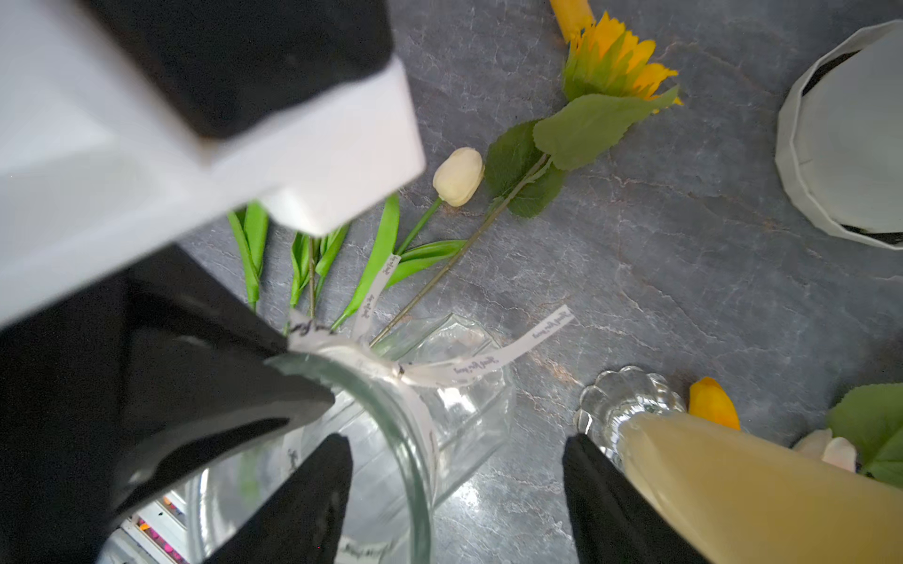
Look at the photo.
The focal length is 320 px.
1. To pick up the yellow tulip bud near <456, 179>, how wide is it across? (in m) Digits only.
0.045
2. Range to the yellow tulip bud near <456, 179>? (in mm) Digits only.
252
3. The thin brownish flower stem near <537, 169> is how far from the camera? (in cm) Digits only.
26.1
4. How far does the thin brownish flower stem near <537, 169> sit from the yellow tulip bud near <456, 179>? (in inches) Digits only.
2.7
